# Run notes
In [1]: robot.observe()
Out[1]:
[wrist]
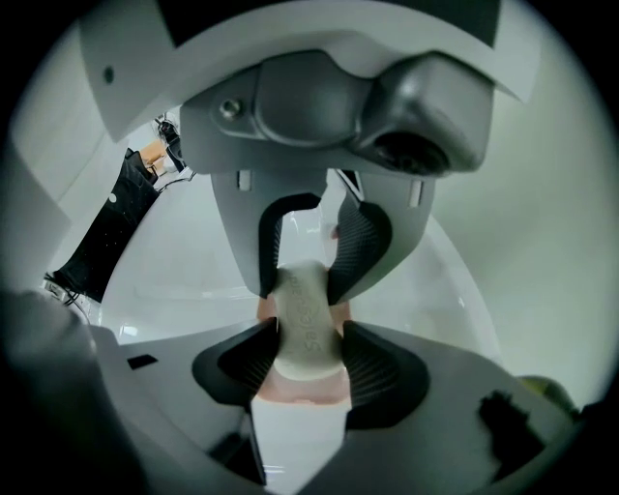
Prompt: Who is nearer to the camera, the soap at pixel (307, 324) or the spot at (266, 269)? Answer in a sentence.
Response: The soap at pixel (307, 324) and the spot at (266, 269) differ in depth, and the closer of them is the soap at pixel (307, 324).

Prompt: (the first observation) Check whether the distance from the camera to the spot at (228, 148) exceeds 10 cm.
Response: no

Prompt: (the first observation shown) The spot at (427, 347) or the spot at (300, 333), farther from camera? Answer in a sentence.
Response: Of the pair the spot at (427, 347) and the spot at (300, 333), the one farther out is the spot at (300, 333).

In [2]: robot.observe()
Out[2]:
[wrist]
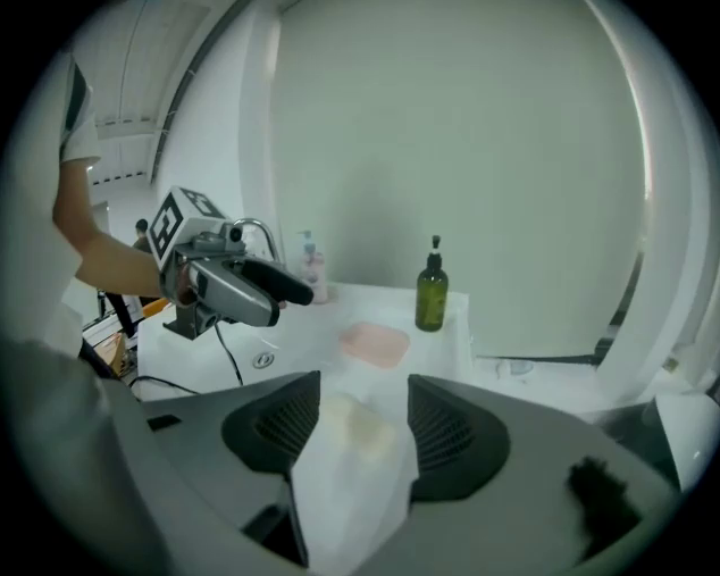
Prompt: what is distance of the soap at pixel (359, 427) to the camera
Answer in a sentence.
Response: In camera coordinates, the soap at pixel (359, 427) has a depth of 16.8 cm.

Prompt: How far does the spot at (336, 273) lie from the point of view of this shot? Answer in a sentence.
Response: The spot at (336, 273) appears at a camera distance of 69.9 cm.

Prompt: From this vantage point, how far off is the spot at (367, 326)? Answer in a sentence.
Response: As far as I can tell, the spot at (367, 326) is 32.8 cm from the camera.

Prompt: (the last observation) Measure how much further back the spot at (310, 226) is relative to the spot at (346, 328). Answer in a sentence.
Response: The distance from the camera to the spot at (310, 226) minus the distance to the spot at (346, 328) comes out to 29.2 cm.

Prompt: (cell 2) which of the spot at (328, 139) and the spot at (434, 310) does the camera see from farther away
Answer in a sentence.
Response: Of the spot at (328, 139) and the spot at (434, 310), the camera is farther from the spot at (328, 139).

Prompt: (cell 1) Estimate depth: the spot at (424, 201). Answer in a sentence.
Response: The estimated depth of the spot at (424, 201) from the camera is 7.1 cm.

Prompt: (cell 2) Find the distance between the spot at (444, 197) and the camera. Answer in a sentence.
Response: The depth of the spot at (444, 197) is 44.2 cm.

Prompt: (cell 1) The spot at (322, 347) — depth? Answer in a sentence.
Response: The spot at (322, 347) lies at roughly 6.9 cm from the camera.

